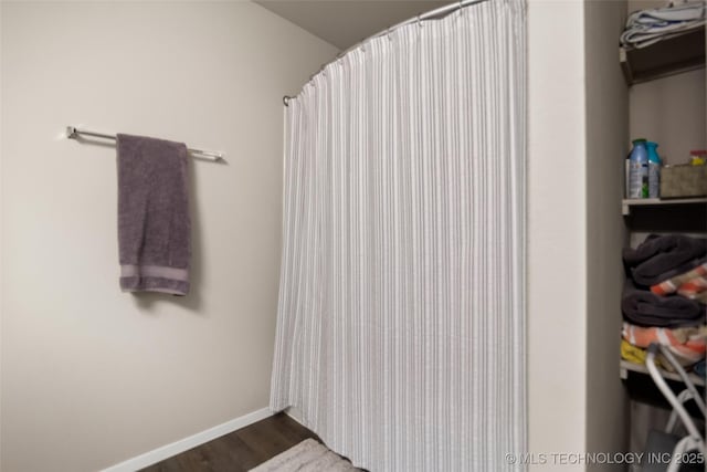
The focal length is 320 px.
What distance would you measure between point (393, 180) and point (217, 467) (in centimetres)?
158

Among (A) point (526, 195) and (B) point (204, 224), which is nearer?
(A) point (526, 195)

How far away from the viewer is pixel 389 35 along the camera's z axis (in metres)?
1.31

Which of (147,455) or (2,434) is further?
(147,455)

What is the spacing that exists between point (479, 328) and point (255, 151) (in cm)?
154

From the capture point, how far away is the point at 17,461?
1227 mm

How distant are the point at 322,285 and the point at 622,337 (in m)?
1.23

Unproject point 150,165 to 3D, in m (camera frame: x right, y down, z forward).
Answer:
(-0.93, -0.32, 1.46)

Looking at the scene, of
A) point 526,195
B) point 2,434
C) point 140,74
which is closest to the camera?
point 526,195

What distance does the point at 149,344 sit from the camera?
1528 mm

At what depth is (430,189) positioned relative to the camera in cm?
118

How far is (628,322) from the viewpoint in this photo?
1189mm

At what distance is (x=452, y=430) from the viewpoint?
113cm

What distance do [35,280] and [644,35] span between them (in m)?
2.50

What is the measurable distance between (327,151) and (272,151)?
0.55 m

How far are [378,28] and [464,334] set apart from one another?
1936 millimetres

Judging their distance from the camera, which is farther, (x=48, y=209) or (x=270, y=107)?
(x=270, y=107)

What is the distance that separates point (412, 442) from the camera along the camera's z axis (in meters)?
1.24

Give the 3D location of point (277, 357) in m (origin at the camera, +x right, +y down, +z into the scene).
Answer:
(-0.44, 0.70, 1.85)

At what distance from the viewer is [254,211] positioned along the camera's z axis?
1.90 m

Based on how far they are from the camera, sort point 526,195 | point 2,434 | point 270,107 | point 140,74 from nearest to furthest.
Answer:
point 526,195 < point 2,434 < point 140,74 < point 270,107

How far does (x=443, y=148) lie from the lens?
1147mm

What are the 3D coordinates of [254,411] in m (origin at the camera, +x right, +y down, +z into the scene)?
(-0.59, 1.04, 1.90)
